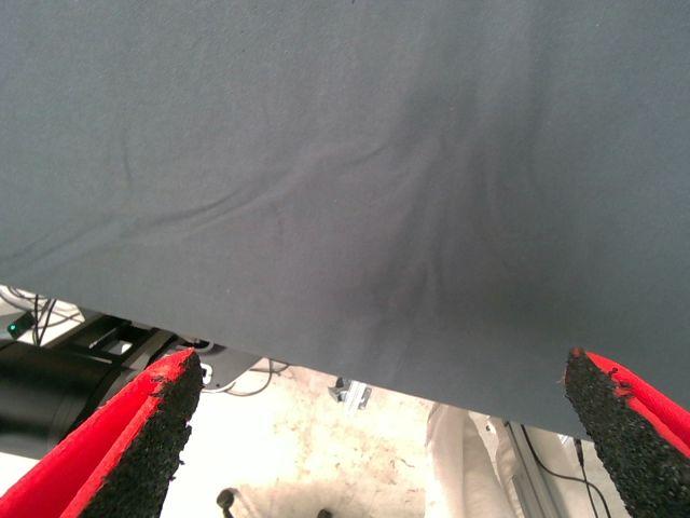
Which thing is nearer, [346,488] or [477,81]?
[477,81]

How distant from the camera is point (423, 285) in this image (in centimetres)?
22.2

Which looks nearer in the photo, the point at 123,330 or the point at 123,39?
the point at 123,39

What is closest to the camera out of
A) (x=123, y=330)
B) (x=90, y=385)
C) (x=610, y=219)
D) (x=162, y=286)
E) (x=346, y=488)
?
(x=610, y=219)

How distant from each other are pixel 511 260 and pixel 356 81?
0.117 metres

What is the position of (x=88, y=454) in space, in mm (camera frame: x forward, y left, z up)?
(67, 42, -31)

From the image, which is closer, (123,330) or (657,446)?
(657,446)

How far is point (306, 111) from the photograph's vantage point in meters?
0.186

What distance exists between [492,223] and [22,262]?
25.2cm

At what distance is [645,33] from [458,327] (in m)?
0.156

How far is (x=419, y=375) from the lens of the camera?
249 mm

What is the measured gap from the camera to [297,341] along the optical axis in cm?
24.2

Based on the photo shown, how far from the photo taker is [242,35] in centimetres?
17.3

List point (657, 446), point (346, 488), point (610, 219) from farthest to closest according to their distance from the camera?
point (346, 488), point (610, 219), point (657, 446)

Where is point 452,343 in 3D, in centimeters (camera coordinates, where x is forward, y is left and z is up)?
(23.8, -6.0, -4.4)

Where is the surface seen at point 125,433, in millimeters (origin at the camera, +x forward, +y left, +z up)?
(70, 38, -28)

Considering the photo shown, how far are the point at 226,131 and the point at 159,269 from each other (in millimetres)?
85

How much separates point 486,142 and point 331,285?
0.104m

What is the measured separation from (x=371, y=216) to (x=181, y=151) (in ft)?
0.314

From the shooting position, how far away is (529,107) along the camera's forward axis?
182 mm

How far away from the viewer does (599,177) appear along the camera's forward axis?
19.4 centimetres

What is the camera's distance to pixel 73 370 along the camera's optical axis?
0.489m

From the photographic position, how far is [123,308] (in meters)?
0.236
